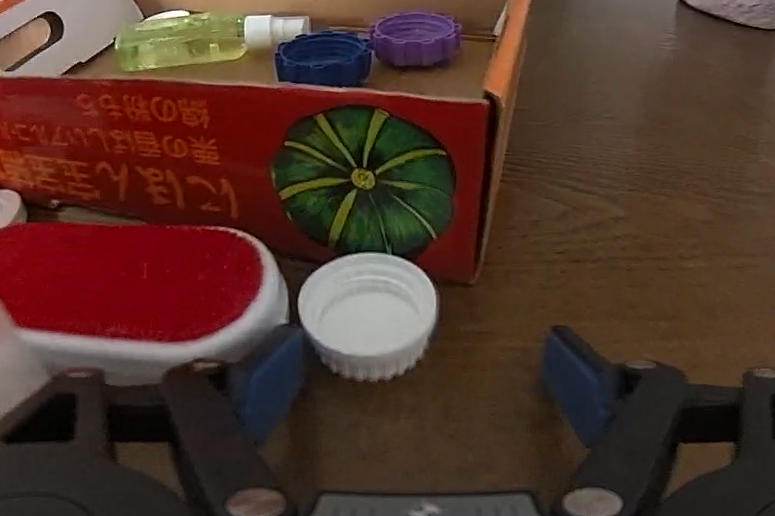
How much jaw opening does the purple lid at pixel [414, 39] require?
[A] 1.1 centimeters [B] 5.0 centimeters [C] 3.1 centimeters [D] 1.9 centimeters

[B]

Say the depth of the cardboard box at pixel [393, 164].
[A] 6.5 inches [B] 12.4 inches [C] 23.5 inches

[A]

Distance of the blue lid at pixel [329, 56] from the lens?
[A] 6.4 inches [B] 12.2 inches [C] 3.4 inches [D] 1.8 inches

[B]

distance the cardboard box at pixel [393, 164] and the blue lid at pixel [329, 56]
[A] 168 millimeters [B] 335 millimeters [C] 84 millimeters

[A]

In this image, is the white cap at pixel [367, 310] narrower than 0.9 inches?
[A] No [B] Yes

[A]

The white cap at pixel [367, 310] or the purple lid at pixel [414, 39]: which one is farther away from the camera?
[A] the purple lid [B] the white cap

[A]

